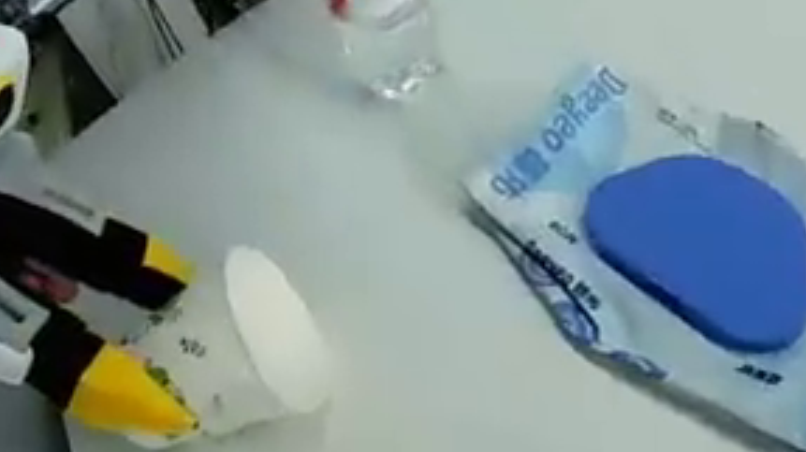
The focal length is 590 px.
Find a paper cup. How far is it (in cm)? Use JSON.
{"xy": [240, 346], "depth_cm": 20.3}
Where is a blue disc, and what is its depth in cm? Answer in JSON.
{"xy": [695, 231], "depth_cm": 21.6}
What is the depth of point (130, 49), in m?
1.780
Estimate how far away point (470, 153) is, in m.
0.313
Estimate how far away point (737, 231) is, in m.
0.207
